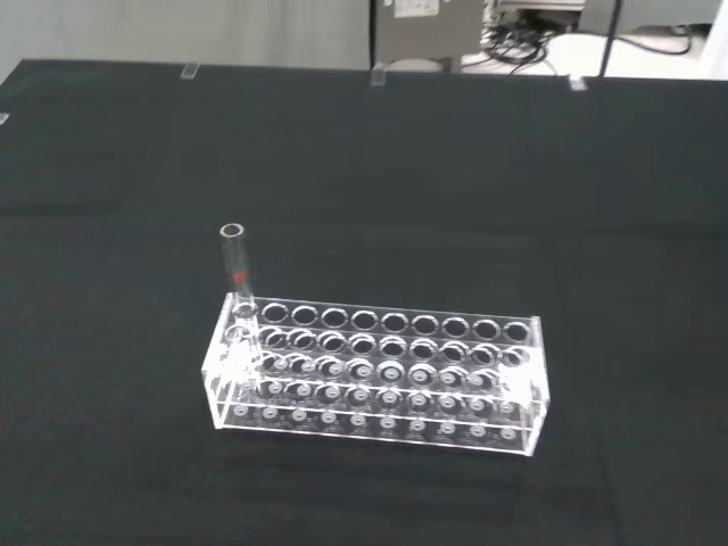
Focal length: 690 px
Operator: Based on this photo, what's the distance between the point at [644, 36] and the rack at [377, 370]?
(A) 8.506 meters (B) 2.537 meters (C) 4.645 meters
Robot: B
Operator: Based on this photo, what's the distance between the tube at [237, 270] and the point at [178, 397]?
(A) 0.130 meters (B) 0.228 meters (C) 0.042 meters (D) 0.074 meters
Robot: A
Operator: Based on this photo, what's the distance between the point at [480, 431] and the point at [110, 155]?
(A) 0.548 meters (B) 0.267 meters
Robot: A
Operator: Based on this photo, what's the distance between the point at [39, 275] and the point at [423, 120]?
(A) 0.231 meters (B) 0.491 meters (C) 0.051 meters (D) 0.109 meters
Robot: B
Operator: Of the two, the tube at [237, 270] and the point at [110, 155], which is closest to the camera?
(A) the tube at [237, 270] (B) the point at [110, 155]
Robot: A
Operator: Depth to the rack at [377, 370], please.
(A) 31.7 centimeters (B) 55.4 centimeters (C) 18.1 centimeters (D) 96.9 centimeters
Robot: B
